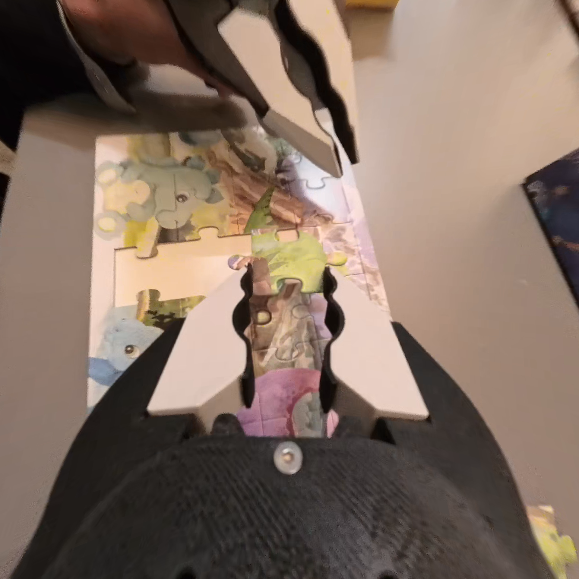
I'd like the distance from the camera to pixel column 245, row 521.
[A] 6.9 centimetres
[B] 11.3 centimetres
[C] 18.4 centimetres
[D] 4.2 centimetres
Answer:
D
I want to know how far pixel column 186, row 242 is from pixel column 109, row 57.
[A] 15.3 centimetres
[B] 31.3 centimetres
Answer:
A
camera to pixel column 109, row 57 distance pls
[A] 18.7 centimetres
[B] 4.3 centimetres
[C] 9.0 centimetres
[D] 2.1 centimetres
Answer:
A
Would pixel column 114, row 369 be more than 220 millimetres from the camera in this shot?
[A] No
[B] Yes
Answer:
A
